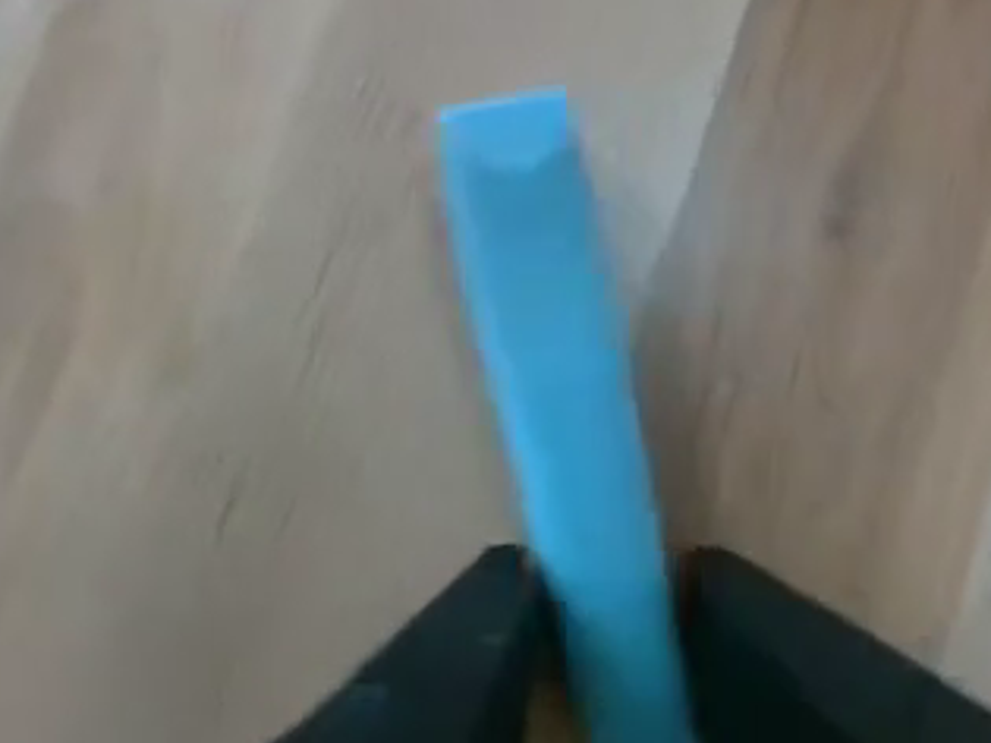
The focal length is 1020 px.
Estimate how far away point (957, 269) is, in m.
0.106
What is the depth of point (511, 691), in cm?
8.1
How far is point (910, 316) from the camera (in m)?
0.106
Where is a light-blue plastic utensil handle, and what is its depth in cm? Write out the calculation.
Location: (511, 171)
Endpoints: (531, 545), (656, 514)
Span in the image = √((656 − 531)² + (545 − 514)²) = 129 px
Real span ≈ 1.2 cm
Distance = focal length × real span / span in the image = 1020 × 1.2 / 129 = 9.5 cm
